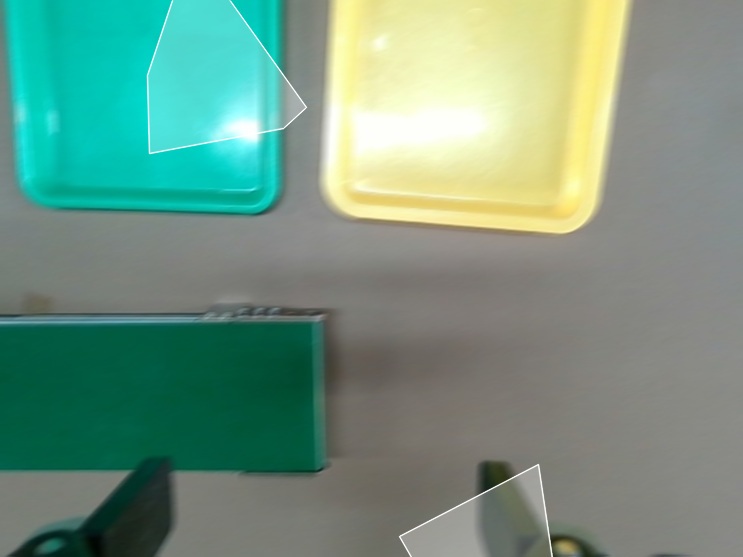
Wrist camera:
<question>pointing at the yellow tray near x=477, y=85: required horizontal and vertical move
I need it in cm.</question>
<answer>right 12.3 / up 21.2</answer>
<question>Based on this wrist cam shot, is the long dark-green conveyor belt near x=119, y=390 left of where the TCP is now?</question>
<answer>Yes.</answer>
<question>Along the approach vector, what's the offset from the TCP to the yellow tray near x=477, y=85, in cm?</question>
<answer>36.9</answer>
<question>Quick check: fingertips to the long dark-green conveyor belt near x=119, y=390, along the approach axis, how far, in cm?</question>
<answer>32.1</answer>
